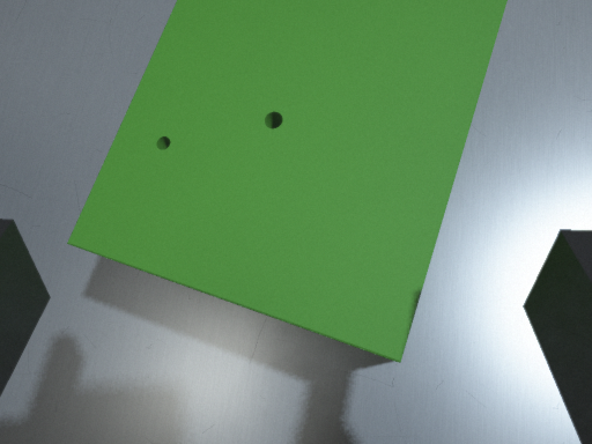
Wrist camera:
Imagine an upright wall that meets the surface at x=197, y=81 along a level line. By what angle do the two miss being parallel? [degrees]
90°
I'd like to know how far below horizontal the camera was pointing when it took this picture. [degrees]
72°
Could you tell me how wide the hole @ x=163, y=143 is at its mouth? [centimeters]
0.5 centimeters
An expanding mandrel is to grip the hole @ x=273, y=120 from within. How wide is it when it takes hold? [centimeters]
0.6 centimeters
